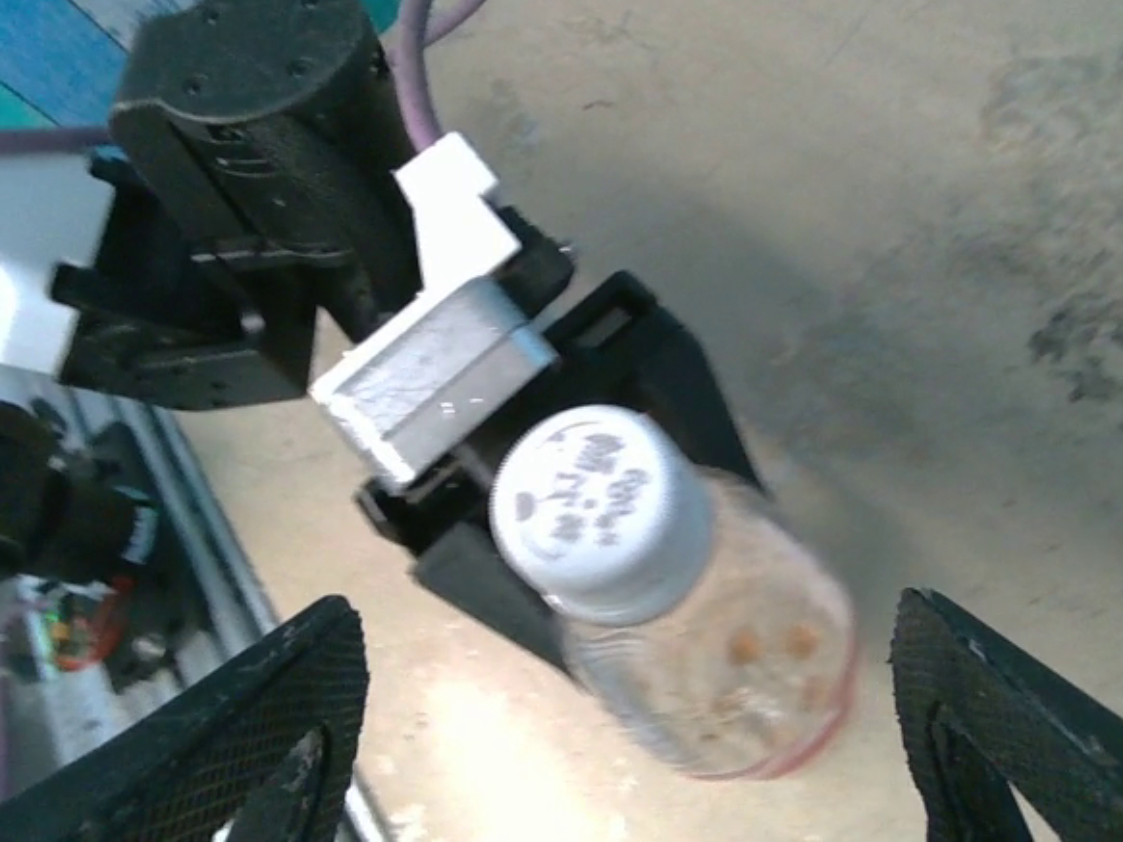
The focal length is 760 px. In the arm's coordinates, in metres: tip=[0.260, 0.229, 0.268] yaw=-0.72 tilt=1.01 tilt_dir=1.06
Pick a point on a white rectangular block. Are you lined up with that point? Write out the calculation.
White rectangular block: at (430, 380)
Going straight down, the gripper lands at: (747, 693)
Error right in the image: about -0.044 m
Error up in the image: about 0.050 m
Image right, in the arm's axes = (cos(yaw), sin(yaw)) = (cos(-0.72), sin(-0.72)) = (0.752, -0.659)
Image up, in the arm's axes = (-sin(yaw), cos(yaw)) = (0.659, 0.752)
Move = error right * image right + error up * image up = -0.044 * (0.752, -0.659) + 0.050 * (0.659, 0.752) = (0.000, 0.067) m
Goal = tip + move = (0.260, 0.229) + (0.000, 0.067) = (0.260, 0.296) m
Distance to move = sqrt(0.000^2 + 0.067^2) = 0.067 m
Lined up (within 0.02 m)? 0.067 >= 0.02, so no
